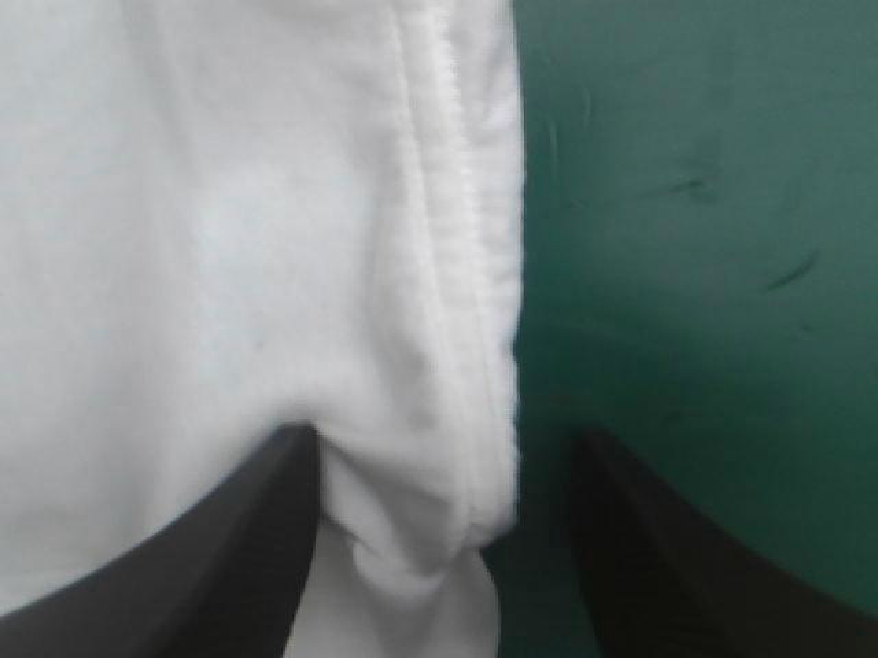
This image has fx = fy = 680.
<question>From the tips of the fingers, how far forward along the approach axis is the white cloth at (x=261, y=195)?</question>
<answer>1.0 cm forward.</answer>
<question>Relative to my gripper, is the white cloth at (x=261, y=195) on the left or the right?</question>
<answer>left</answer>
<question>In the end effector frame, what up/down move lines me up with the white cloth at (x=261, y=195)?</question>
<answer>Looks like 4.9 cm up.</answer>
